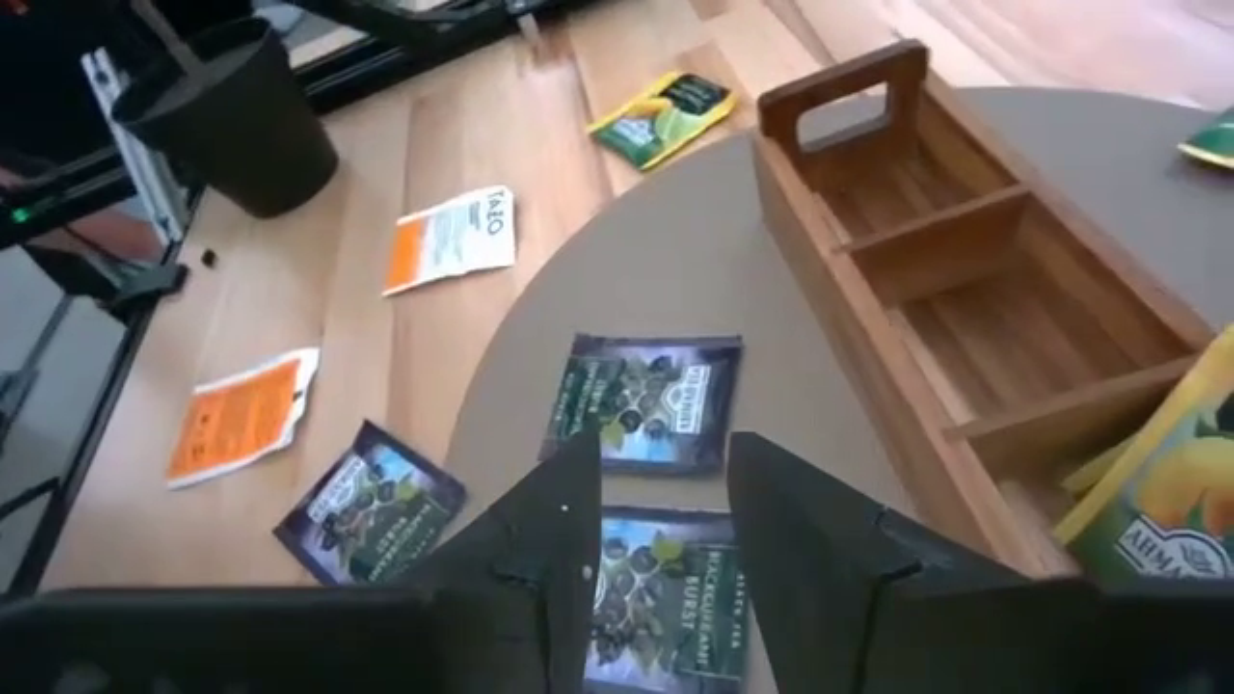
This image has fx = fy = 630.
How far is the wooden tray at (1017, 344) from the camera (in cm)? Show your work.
Real size ≈ 16.9 cm
Opposite edges: (759, 122), (1098, 451)
Size in pixels = √((1098 − 759)² + (451 − 122)²) = 472 px
Depth = focal length × real size / size in pixels = 630 × 16.9 / 472 = 22.6 cm
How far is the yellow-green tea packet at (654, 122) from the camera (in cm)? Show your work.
Real size ≈ 7.4 cm
Opposite edges: (615, 150), (714, 83)
Size in pixels = √((714 − 615)² + (150 − 83)²) = 120 px
Depth = focal length × real size / size in pixels = 630 × 7.4 / 120 = 38.9 cm
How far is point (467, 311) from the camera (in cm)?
33.1
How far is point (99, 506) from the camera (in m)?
0.331
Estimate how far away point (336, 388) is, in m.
0.328
